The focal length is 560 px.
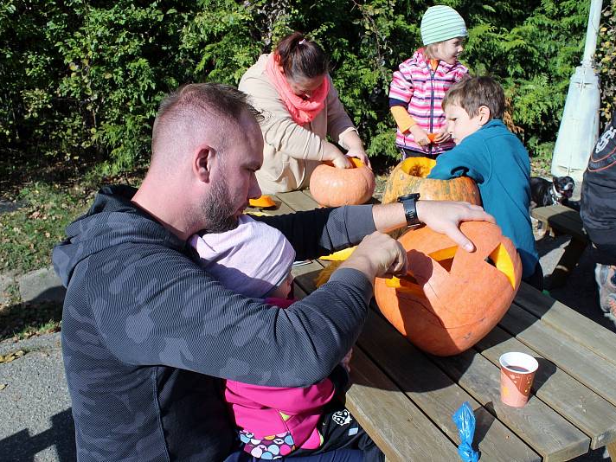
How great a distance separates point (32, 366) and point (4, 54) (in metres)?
3.78

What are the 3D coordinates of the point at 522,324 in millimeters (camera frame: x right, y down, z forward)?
(804, 348, 2064)

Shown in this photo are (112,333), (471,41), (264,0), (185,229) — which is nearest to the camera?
(112,333)

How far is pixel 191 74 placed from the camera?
247 inches

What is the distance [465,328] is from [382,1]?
17.7 ft

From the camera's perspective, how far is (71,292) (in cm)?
133

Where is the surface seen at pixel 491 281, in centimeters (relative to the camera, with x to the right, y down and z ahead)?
(61, 17, 182)

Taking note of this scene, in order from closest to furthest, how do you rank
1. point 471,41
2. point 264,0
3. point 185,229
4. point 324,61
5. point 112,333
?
point 112,333, point 185,229, point 324,61, point 264,0, point 471,41

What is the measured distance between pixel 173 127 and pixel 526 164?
197 centimetres

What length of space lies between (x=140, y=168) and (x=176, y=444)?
18.9 ft

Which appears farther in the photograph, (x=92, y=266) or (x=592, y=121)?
(x=592, y=121)

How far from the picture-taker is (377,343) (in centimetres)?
197

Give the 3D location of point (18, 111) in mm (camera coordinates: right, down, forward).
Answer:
(-3160, -1309, 6113)

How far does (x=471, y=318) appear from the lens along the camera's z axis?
1.79 m

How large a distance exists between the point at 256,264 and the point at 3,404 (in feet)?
7.48

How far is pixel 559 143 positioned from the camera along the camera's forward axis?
685 cm

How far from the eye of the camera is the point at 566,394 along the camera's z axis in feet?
5.42

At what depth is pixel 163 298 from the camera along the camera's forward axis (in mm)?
1210

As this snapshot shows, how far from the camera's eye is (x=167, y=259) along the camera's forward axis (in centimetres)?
131

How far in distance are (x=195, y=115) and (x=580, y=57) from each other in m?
7.83

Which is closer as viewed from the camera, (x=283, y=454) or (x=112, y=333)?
(x=112, y=333)

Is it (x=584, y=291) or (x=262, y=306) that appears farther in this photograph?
(x=584, y=291)

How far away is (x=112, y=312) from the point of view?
48.3 inches
